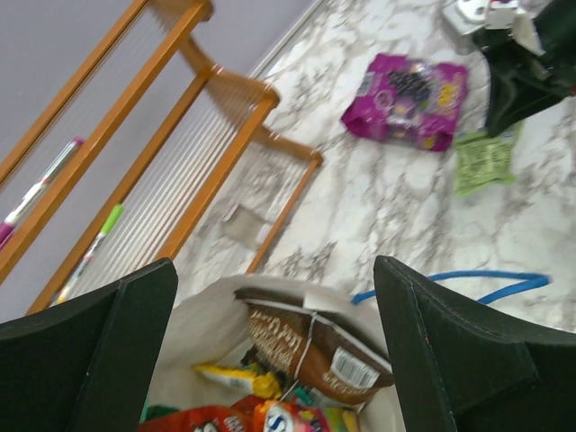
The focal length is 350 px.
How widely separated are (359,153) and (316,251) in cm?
18.1

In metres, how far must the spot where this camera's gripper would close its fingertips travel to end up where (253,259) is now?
0.424

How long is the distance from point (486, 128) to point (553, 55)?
0.113 m

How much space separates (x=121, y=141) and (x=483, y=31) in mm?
475

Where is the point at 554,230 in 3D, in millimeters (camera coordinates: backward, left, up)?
(-465, -351, -13)

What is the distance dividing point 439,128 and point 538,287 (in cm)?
24.8

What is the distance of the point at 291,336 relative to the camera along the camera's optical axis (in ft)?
1.206

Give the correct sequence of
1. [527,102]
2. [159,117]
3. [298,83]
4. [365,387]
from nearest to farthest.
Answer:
[365,387]
[527,102]
[159,117]
[298,83]

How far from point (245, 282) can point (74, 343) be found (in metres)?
0.228

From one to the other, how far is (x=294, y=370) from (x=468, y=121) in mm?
457

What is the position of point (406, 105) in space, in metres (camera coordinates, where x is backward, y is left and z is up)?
(-0.528, -0.173, 0.173)

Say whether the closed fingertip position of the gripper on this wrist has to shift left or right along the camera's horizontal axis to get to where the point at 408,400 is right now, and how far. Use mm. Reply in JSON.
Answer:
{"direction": "right", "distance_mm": 43}

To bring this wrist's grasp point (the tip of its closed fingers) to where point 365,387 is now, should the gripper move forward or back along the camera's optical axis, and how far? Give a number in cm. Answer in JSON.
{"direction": "forward", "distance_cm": 16.3}

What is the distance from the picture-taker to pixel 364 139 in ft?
1.945

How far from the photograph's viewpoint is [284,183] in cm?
60.4

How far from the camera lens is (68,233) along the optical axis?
46.7 cm

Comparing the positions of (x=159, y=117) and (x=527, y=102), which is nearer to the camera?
(x=527, y=102)

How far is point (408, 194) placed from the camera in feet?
1.764

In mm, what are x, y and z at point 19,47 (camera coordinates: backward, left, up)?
(-421, 328, 209)

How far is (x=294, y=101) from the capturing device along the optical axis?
0.664 metres

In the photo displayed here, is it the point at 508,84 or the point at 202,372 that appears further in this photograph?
the point at 202,372

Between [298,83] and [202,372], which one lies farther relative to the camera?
[298,83]

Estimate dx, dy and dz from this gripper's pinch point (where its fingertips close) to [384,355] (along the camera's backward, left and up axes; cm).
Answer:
(-14.0, -8.4, -9.3)

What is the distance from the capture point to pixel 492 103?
14.81 inches

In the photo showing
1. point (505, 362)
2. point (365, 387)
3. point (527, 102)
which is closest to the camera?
point (505, 362)

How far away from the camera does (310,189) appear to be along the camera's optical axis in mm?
586

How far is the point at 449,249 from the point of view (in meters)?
0.492
